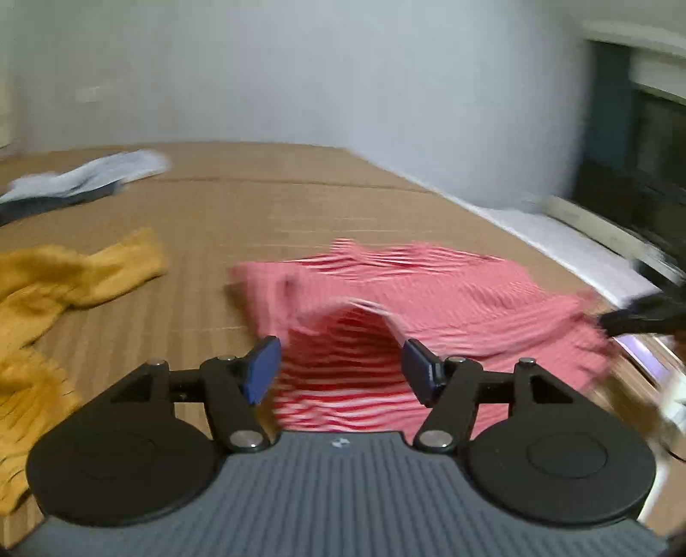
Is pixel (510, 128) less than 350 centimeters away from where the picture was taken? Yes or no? Yes.
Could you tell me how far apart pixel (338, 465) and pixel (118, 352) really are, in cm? 30.5
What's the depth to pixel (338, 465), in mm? 56
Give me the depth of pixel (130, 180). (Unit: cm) 69.8
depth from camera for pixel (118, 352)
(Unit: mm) 260
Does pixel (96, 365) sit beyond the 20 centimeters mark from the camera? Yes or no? Yes.
